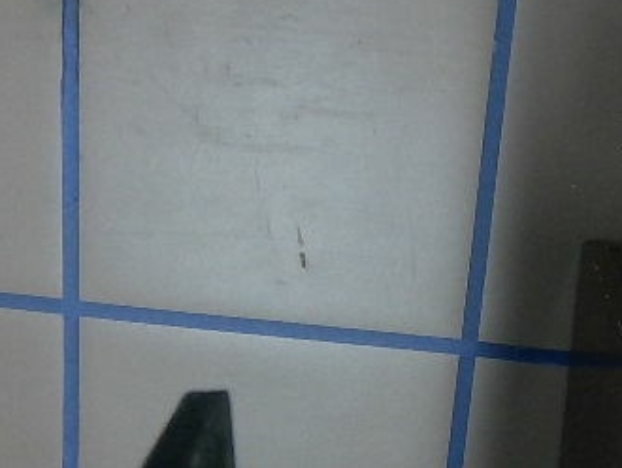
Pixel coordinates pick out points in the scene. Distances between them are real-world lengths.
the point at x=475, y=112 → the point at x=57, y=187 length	24.8 cm
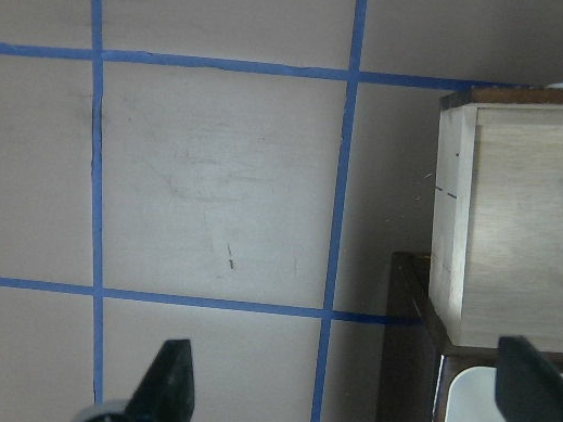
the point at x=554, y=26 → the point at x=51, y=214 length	51.9 cm
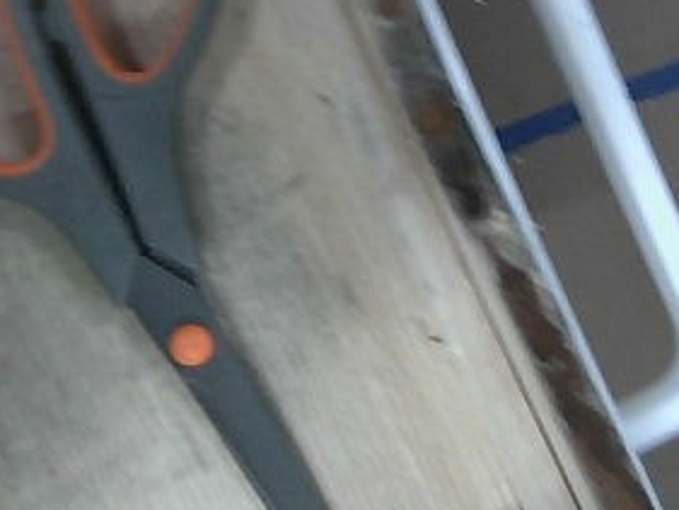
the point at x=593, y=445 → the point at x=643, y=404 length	3.9 cm
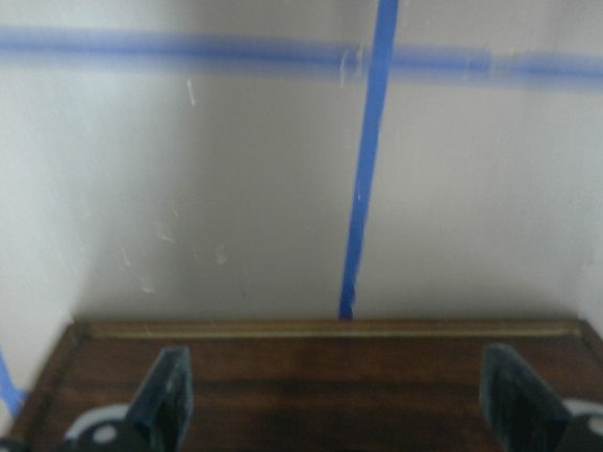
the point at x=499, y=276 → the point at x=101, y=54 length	27.0 cm
